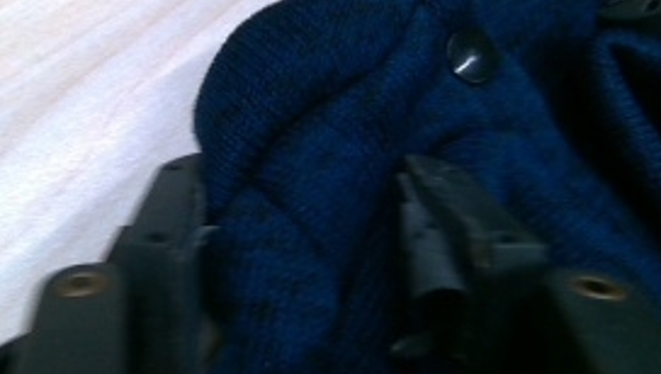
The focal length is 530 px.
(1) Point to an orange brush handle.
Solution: Not in the image.
